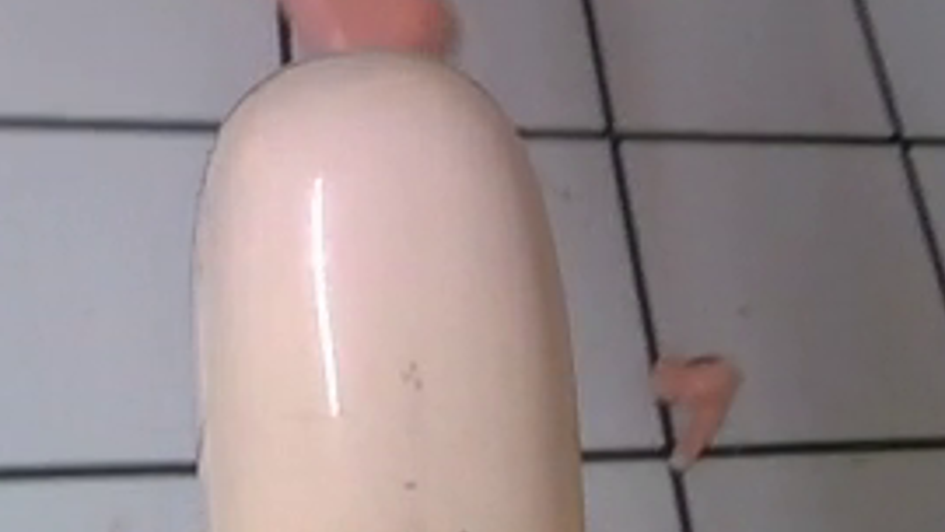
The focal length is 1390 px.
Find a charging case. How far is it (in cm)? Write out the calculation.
Position in the image: (383, 439)
Edge pixels: (205, 493), (579, 471)
Apparent size = sqrt((579 - 205)^2 + (493 - 471)^2) = 375 px
Physical size: about 2.2 cm
Distance from the camera = focal length * physical size / apparent size = 1390 * 2.2 / 375 = 8.2 cm
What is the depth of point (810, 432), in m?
0.391
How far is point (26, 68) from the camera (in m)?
0.399
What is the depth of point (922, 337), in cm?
41.4
